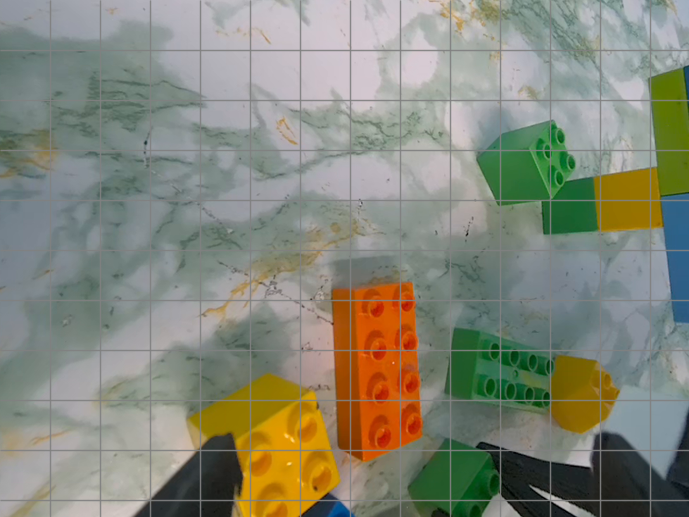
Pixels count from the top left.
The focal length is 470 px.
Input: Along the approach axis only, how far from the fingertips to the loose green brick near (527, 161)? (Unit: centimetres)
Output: 17.5 cm
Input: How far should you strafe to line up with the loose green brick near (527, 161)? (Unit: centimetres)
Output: Right: 6.7 cm
